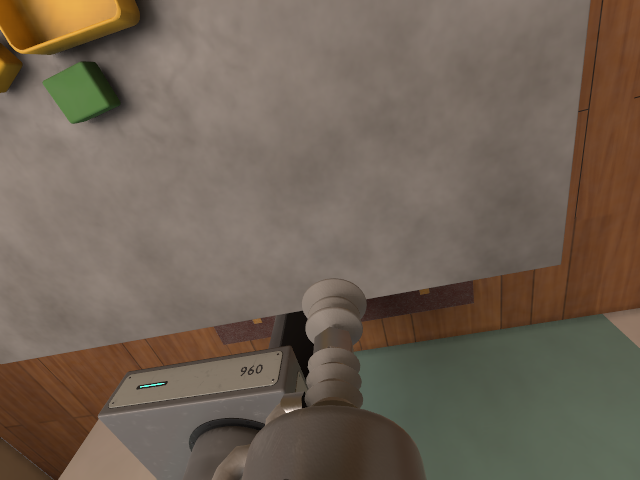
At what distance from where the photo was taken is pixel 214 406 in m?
0.436

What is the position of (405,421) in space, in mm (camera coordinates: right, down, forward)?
(327, 694, 1210)

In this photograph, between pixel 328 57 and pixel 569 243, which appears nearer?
pixel 328 57

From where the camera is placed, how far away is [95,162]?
1.176ft

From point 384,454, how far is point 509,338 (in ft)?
5.351

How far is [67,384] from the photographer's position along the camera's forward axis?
70.04 inches

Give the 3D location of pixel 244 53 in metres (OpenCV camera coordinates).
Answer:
(-0.072, -0.178, 0.301)

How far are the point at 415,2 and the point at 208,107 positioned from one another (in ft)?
0.711

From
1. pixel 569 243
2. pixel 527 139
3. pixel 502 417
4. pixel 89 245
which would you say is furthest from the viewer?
pixel 569 243

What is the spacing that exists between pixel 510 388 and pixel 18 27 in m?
1.566

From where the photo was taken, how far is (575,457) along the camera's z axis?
983 mm

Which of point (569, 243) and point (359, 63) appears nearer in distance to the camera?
point (359, 63)

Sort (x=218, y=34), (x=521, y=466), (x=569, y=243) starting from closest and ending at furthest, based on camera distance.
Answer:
1. (x=218, y=34)
2. (x=521, y=466)
3. (x=569, y=243)

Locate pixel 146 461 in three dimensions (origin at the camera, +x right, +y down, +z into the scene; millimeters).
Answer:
(-281, 359, 513)

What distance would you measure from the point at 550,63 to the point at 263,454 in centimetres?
38.6

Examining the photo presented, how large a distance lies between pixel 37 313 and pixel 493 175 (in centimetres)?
65.2

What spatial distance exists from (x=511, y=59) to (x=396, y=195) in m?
0.163

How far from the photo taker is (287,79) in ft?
1.019

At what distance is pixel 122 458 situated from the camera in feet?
4.913

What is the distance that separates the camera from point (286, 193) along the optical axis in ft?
1.205

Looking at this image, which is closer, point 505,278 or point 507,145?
point 507,145

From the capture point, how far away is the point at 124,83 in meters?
0.318

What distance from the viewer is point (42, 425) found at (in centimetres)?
198.5
